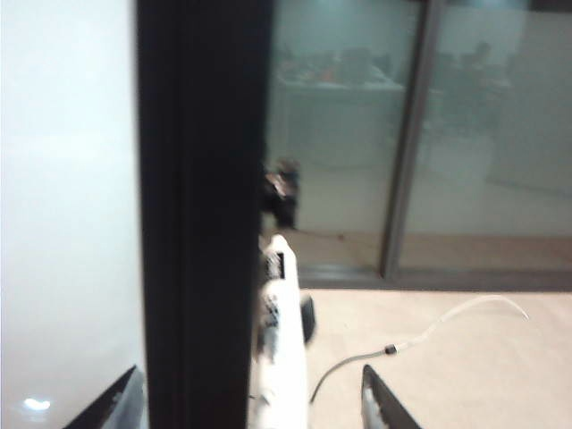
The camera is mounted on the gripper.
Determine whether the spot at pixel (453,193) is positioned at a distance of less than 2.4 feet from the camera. No.
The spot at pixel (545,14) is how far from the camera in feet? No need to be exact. 4
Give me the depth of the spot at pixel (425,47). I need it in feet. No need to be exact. 4
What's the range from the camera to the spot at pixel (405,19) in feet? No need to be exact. 4
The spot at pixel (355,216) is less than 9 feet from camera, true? Yes.
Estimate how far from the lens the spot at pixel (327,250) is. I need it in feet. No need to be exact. 5
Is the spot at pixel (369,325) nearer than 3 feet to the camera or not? No.
